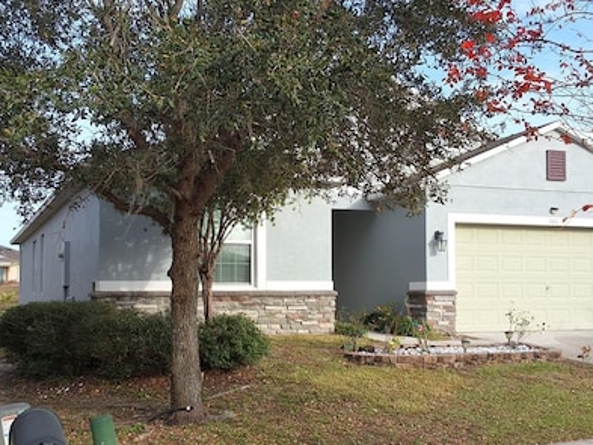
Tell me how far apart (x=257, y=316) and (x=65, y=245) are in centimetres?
537

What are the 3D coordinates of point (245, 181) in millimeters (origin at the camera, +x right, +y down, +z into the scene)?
(-601, -473, 8868)

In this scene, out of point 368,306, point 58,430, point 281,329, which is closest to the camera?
point 58,430

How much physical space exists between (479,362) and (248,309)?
455 cm

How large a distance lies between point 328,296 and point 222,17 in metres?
9.50

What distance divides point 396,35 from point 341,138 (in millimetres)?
1159

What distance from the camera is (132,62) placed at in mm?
5596

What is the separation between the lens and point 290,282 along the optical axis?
14.5m

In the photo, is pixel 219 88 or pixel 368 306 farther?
pixel 368 306

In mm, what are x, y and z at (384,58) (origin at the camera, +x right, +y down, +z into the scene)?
(800, -1498, 6987)

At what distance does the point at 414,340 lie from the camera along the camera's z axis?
46.3 feet

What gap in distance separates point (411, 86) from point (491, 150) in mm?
9409

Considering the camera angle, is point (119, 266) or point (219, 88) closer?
point (219, 88)

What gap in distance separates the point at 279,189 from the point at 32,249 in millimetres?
16985

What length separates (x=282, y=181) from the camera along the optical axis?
8.82m

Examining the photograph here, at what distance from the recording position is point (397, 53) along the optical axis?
7275mm

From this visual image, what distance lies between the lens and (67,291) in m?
16.6

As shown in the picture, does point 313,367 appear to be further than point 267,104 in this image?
Yes

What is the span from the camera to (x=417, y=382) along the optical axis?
9.98 meters

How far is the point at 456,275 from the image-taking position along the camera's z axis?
53.0 ft

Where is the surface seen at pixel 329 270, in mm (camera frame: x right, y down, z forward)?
(657, 960, 14870)

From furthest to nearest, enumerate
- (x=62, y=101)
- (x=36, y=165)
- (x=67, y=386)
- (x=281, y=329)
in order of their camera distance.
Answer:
(x=281, y=329) > (x=67, y=386) > (x=36, y=165) > (x=62, y=101)

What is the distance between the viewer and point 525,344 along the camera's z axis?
1287 centimetres
